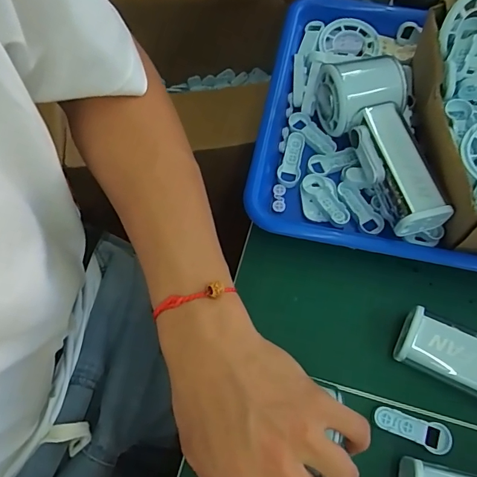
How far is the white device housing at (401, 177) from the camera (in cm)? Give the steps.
Edges: (390, 102), (426, 231)
Real size ≈ 10.1 cm
Apparent size = sqrt((426 - 390)^2 + (231 - 102)^2) = 134 px
Focal length ≈ 420 px
Distance from the camera = focal length * real size / apparent size = 420 * 10.1 / 134 = 31.7 cm
